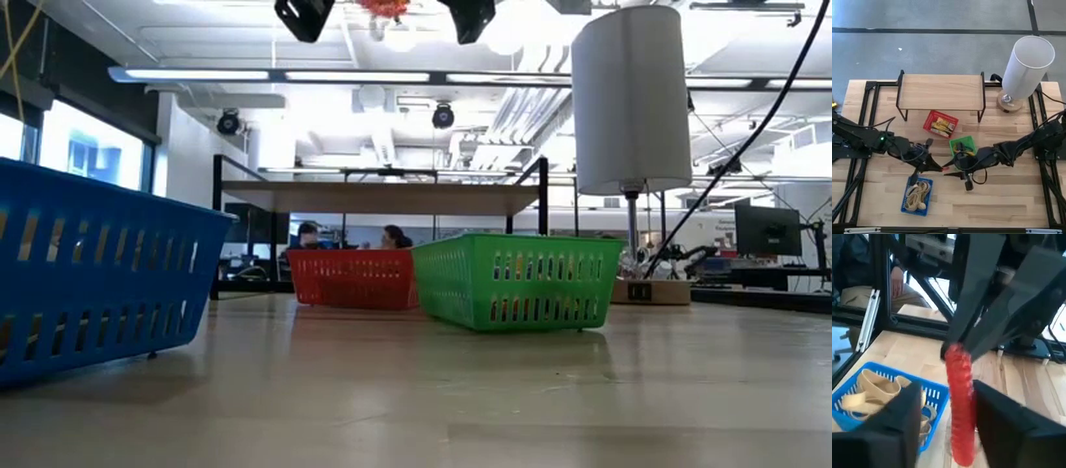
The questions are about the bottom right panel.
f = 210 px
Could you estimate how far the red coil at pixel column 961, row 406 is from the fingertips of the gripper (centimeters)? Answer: Estimated at 1.9 centimeters.
